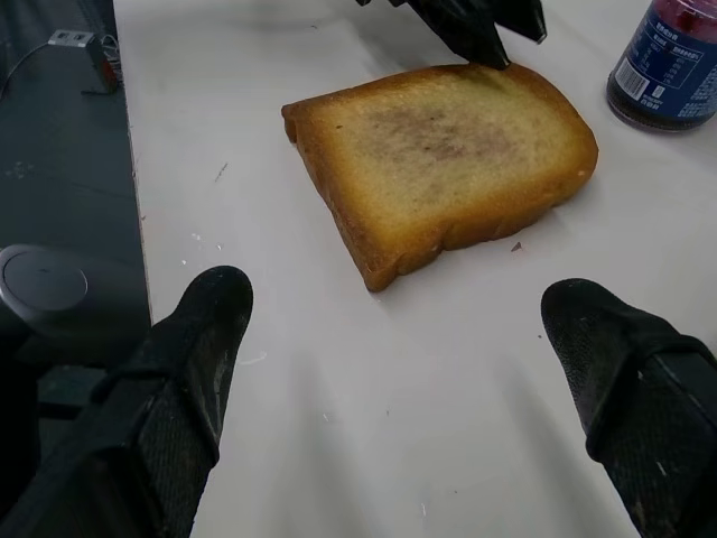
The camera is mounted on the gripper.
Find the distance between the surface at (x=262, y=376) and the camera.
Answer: Seen from the camera, the surface at (x=262, y=376) lies at a depth of 17 centimeters.
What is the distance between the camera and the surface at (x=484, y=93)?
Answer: Relative to the camera, the surface at (x=484, y=93) sits at a depth of 23 centimeters.
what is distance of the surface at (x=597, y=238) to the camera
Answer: The range from the camera to the surface at (x=597, y=238) is 21 centimeters.
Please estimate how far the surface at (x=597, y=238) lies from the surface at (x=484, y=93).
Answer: Between the surface at (x=597, y=238) and the surface at (x=484, y=93), the distance is 9 centimeters.
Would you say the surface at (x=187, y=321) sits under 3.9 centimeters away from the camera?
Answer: no
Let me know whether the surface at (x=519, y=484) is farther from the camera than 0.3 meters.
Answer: no
